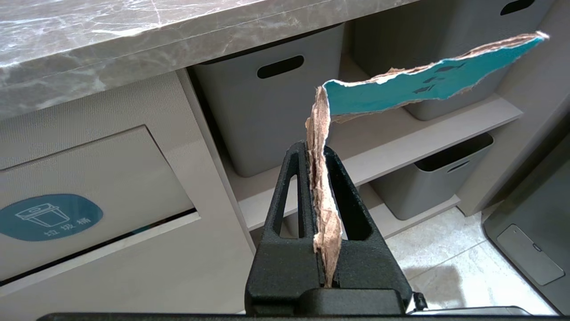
Where along the depth axis is the point at (226, 220), counting from the camera (inches)? No need to be exact. 20
Any idea how far the worktop near (134, 49) is from the point at (414, 170) (inches)? No need to be exact. 29
What is the distance between the camera and the round blue bin icon near (49, 216) (inches)? No need to be exact. 14
